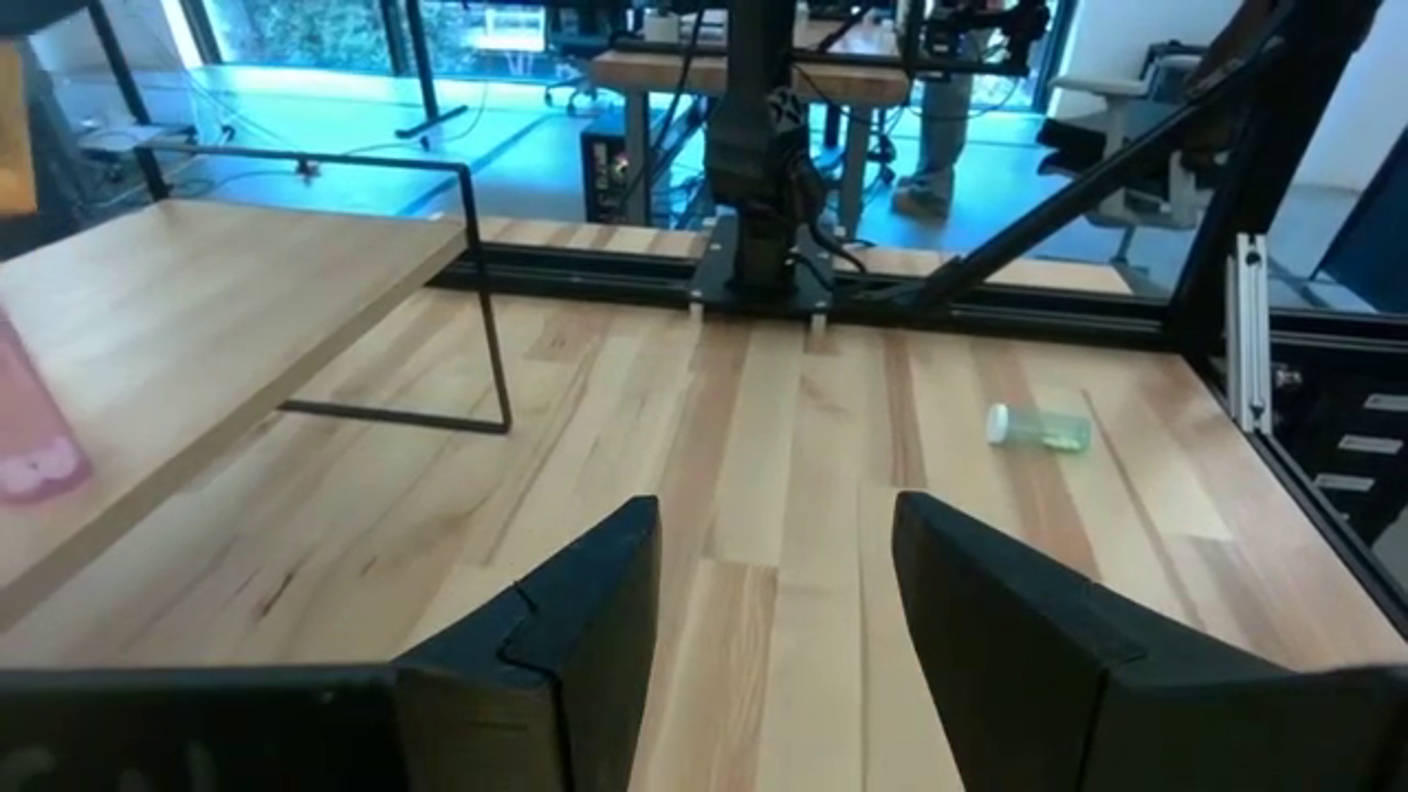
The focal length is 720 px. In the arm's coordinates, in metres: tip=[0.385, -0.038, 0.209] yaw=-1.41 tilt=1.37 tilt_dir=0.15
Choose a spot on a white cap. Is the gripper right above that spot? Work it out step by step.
White cap: at (999, 416)
Spot straight below the gripper: below the picture
Gap right in the picture ≈ 0.198 m
Gap up in the picture ≈ 0.332 m
Picture right, in the arm's axes = (cos(yaw), sin(yaw)) = (cos(-1.41), sin(-1.41)) = (0.160, -0.987)
Picture up, in the arm's axes = (-sin(yaw), cos(yaw)) = (0.987, 0.160)
Move = gap right × picture right + gap up × picture up = 0.198 × (0.160, -0.987) + 0.332 × (0.987, 0.160) = (0.359, -0.142) m
New position = tip + move = (0.385, -0.038) + (0.359, -0.142) = (0.744, -0.180) m
Distance to move = √(0.359² + (-0.142)²) = 0.386 m
Lined up (within 0.02 m)? 0.386 ≥ 0.02, so no
